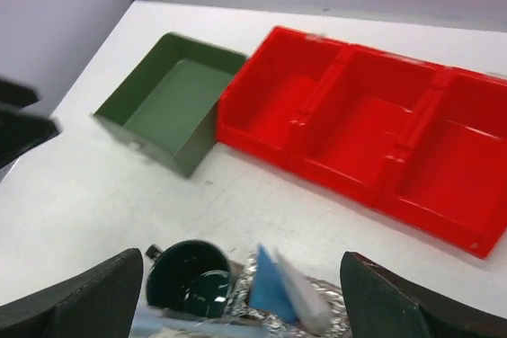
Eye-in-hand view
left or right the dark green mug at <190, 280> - left
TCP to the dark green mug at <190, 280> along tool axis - 13cm
